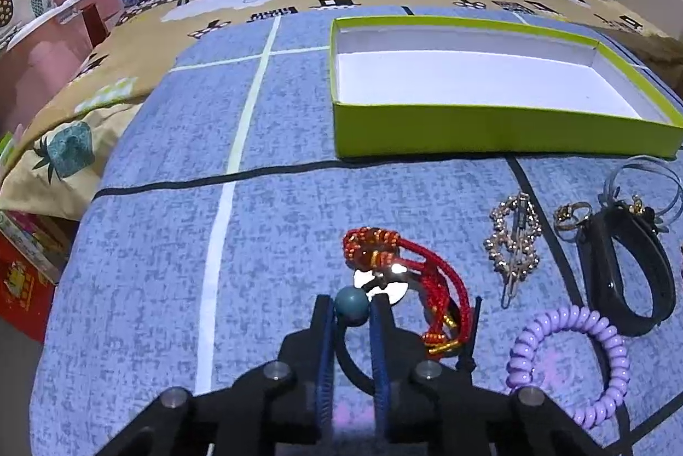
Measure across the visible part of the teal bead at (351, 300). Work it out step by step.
Real size ≈ 1.5 cm
Endpoints: (351, 286), (351, 325)
Size in the image = 325 - 286 = 39 px
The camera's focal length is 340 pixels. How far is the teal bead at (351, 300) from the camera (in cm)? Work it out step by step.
Distance from the camera = focal length * real size / size in the image = 340 * 1.5 / 39 = 13.1 cm
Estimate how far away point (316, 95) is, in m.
0.226
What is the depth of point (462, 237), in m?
0.144
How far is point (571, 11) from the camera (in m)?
0.665
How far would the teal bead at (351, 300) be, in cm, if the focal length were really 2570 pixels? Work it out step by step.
Distance from the camera = focal length * real size / size in the image = 2570 * 1.5 / 39 = 98.8 cm
